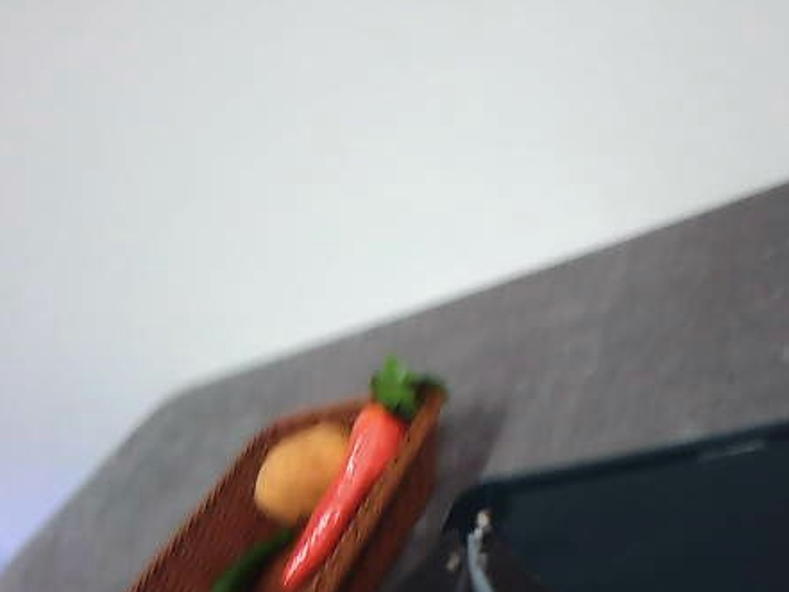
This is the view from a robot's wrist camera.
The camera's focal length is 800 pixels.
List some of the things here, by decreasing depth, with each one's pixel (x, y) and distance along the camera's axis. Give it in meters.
- brown potato: [297, 471]; 0.589 m
- red chili pepper: [380, 428]; 0.563 m

